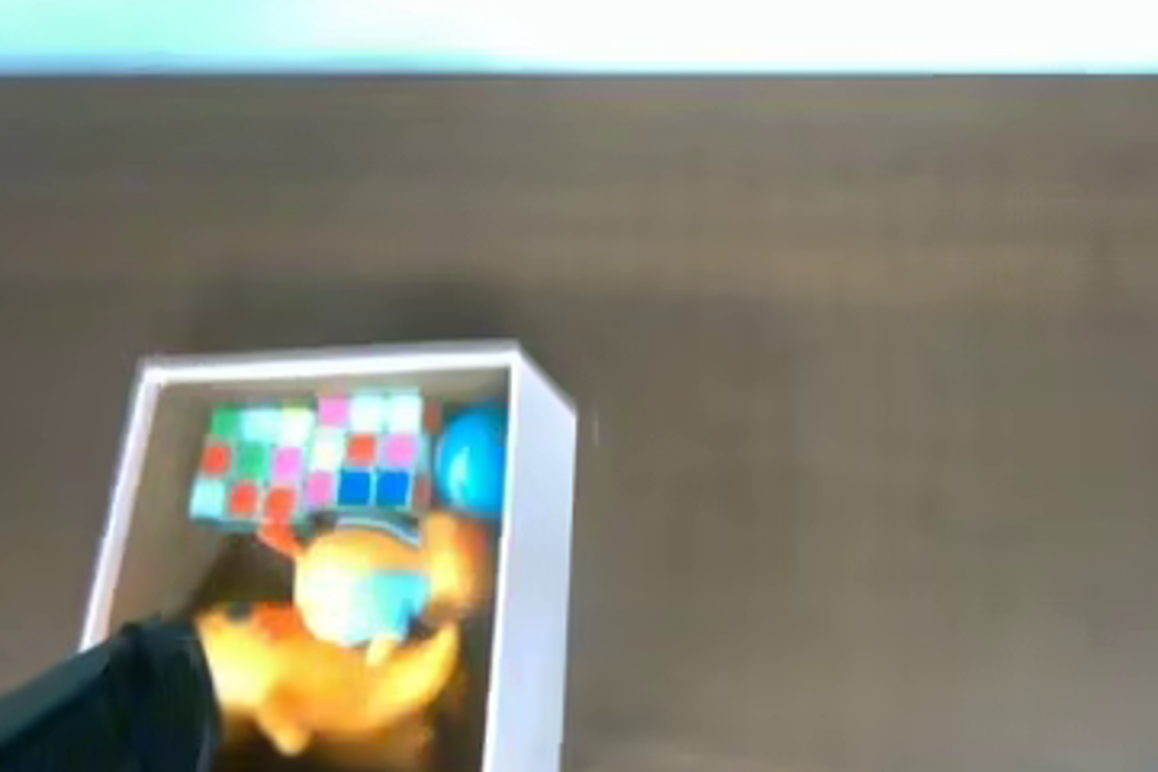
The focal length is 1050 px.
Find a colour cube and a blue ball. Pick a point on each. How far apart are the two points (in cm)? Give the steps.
Colour cube: pixel (329, 455), depth ≈ 51.5 cm
Blue ball: pixel (474, 435), depth ≈ 50.6 cm
Gap in the image plane ≈ 7.5 cm
Depth gap = 51.5 − 50.6 = 0.9 cm
Straight-line distance = √(gap in the image plane² + depth gap²) = √(7.5² + 0.9²) = 7.6 cm
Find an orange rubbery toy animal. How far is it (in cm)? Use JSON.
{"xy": [300, 683], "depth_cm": 46.1}
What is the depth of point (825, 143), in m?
0.619
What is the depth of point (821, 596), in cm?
51.3
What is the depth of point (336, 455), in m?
0.515
